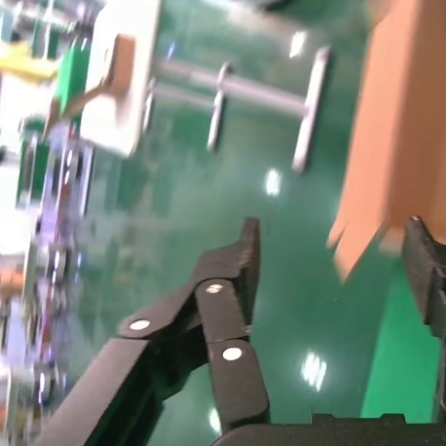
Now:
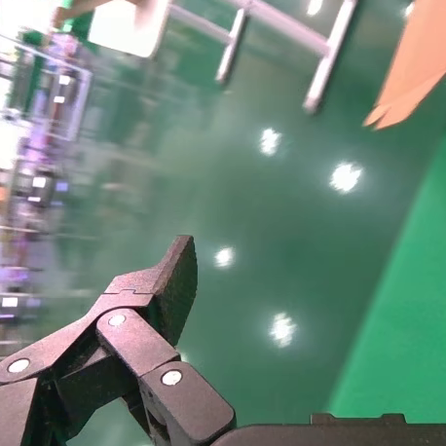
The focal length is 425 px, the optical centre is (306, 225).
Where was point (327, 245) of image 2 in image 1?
[336, 300]
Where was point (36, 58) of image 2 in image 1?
[39, 144]
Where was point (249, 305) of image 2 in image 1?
[269, 366]
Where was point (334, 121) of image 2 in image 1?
[325, 174]
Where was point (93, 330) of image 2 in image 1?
on the gripper
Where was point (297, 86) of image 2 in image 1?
[285, 143]
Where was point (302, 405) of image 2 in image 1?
out of view
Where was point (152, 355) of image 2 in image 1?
on the gripper
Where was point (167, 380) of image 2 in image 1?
on the gripper
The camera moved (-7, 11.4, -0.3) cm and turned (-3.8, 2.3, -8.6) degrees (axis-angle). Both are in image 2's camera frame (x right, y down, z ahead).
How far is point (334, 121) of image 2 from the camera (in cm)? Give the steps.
In image 1: (325, 174)
Lens distortion: small
Corrected for the turn = (325, 174) rotated by (3.8, -2.3, 8.6) degrees = (318, 148)
Disparity in y = 148 − 121 = 27 px
Pixels from centre = 148 − 225 = -77 px
Depth = (focal length × move down − pixels from centre × move ahead) / disparity = (425 × 11.4 − (-77) × (-0.3)) / 27 = (4845 − 23.1) / 27 = 4821.9 / 27 = 178.6 cm
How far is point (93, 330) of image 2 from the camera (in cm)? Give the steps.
In image 1: it moves with the camera, so can't triangulate
Estimated depth ≈ 10.9 cm
